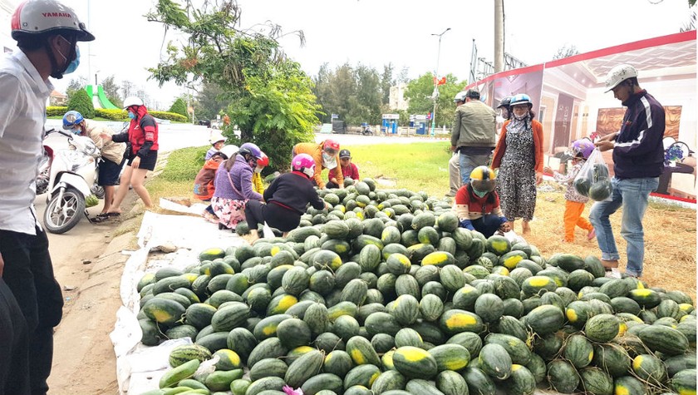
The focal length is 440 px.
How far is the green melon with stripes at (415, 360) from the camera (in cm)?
239.3
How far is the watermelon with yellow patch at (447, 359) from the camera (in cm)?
248.0
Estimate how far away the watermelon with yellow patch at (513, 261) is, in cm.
369.1
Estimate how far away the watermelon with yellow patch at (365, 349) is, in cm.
261.3
